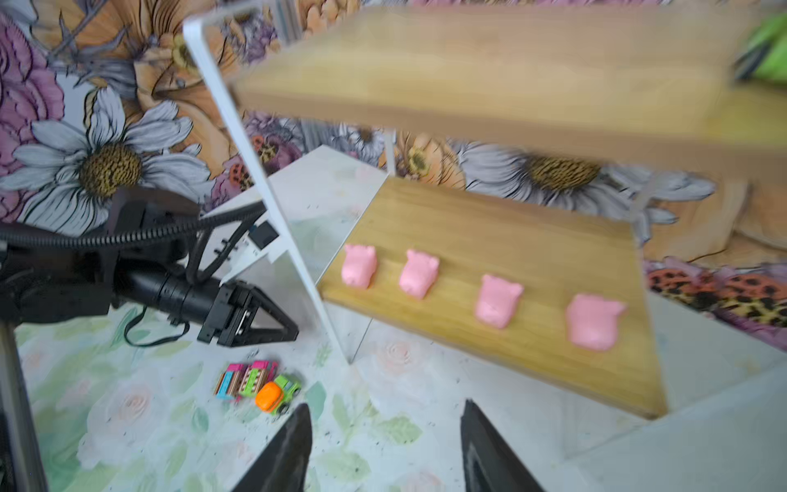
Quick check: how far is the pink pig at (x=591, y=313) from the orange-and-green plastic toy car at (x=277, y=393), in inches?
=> I'd say 13.4 in.
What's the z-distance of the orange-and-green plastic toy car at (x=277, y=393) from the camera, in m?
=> Its depth is about 0.341 m.
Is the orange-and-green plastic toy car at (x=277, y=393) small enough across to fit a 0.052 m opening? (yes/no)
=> yes
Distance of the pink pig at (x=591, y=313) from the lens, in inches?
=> 8.3 in from the camera.
